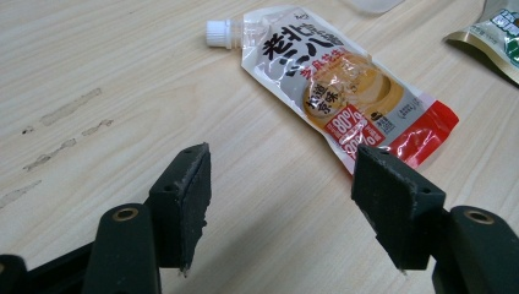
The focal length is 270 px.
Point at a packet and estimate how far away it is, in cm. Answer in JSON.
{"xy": [340, 91], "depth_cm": 17.0}
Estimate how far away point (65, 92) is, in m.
0.174
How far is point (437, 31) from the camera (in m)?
0.234
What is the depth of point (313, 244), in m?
0.144
